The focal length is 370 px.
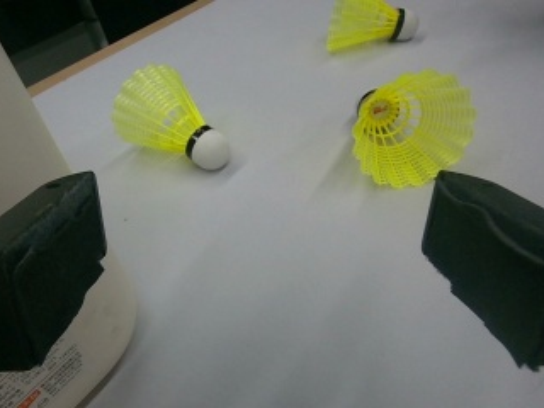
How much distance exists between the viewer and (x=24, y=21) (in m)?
1.50

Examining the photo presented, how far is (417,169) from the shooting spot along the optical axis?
22.7 centimetres

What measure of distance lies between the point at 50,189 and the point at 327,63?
1.078 feet

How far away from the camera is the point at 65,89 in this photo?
39.8 cm

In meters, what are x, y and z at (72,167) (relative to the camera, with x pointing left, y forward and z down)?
(0.159, 0.280, -0.029)

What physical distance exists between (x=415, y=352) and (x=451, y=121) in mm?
135

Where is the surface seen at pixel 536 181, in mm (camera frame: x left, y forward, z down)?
(-148, 220, -13)

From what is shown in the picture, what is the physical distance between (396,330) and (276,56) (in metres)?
0.31

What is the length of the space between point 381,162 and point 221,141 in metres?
0.10

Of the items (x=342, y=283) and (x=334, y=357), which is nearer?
(x=334, y=357)

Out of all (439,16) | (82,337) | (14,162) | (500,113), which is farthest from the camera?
(439,16)

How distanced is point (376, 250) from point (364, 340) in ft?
0.17

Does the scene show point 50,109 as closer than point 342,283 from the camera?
No

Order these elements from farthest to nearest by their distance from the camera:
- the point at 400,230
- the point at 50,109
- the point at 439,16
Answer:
the point at 439,16
the point at 50,109
the point at 400,230

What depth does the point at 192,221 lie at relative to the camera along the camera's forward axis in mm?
221

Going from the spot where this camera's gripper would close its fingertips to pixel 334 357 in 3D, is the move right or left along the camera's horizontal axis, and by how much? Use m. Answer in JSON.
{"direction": "right", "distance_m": 0.025}

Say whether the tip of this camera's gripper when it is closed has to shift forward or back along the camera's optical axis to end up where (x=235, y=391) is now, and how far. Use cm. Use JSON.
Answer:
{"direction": "forward", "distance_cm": 3.5}

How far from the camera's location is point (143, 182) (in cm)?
25.4

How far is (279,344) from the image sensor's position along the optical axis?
0.526 ft

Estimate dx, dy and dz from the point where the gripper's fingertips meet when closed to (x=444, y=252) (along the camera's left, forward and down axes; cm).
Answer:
(-3.9, -2.4, 0.9)

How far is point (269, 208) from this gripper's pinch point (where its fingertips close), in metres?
0.11

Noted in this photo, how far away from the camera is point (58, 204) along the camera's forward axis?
0.242 ft

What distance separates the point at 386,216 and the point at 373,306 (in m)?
0.06

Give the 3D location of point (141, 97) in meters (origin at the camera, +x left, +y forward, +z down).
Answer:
(0.092, 0.253, -0.075)

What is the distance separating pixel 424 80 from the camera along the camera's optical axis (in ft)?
0.72

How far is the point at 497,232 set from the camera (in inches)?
2.89

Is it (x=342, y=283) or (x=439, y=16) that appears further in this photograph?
(x=439, y=16)
